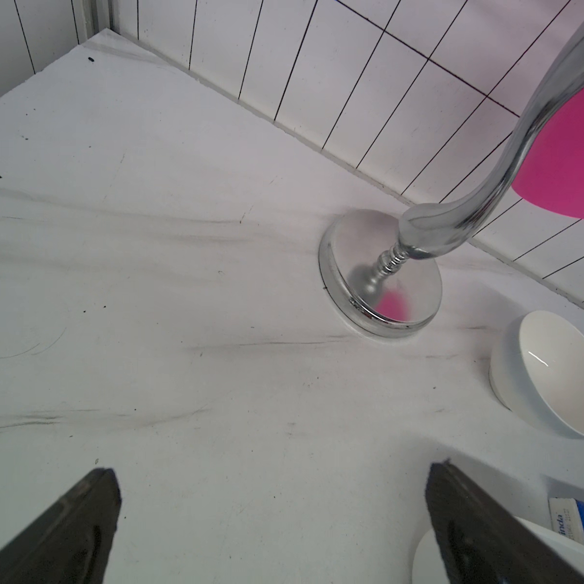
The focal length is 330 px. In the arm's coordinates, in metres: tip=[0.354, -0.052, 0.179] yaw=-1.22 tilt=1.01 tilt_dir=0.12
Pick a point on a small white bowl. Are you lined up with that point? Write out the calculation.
Small white bowl: at (559, 378)
Where the gripper would land if lowered vertically: (179, 480)
Offset right in the image ≈ 0.395 m
Offset up in the image ≈ 0.093 m
Image right, in the arm's axes = (cos(yaw), sin(yaw)) = (cos(-1.22), sin(-1.22)) = (0.344, -0.939)
Image up, in the arm's axes = (-sin(yaw), cos(yaw)) = (0.939, 0.344)
Move = offset right · image right + offset up · image up = 0.395 · (0.344, -0.939) + 0.093 · (0.939, 0.344) = (0.223, -0.339) m
Target = tip + move = (0.354, -0.052) + (0.223, -0.339) = (0.577, -0.391) m
Length of the move = √(0.223² + (-0.339)²) = 0.406 m
Lined up (within 0.02 m)? 0.406 ≥ 0.02, so no
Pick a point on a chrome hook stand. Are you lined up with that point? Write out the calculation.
Chrome hook stand: at (381, 282)
Where the gripper would land if lowered vertically: (179, 480)
Offset right in the image ≈ 0.185 m
Offset up in the image ≈ 0.172 m
Image right, in the arm's axes = (cos(yaw), sin(yaw)) = (cos(-1.22), sin(-1.22)) = (0.344, -0.939)
Image up, in the arm's axes = (-sin(yaw), cos(yaw)) = (0.939, 0.344)
Move = offset right · image right + offset up · image up = 0.185 · (0.344, -0.939) + 0.172 · (0.939, 0.344) = (0.225, -0.115) m
Target = tip + move = (0.354, -0.052) + (0.225, -0.115) = (0.579, -0.167) m
Length of the move = √(0.225² + (-0.115)²) = 0.253 m
Lined up (within 0.02 m)? 0.253 ≥ 0.02, so no
